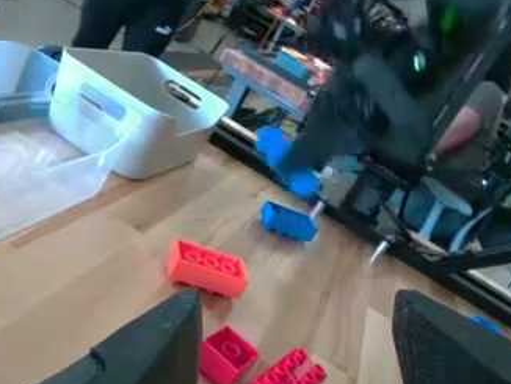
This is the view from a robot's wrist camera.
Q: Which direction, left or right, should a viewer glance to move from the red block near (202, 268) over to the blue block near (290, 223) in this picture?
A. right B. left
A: A
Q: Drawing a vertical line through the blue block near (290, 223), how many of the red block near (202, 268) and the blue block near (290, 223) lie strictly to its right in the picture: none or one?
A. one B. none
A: B
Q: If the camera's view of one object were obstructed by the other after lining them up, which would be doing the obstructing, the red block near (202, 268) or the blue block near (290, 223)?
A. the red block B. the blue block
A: A
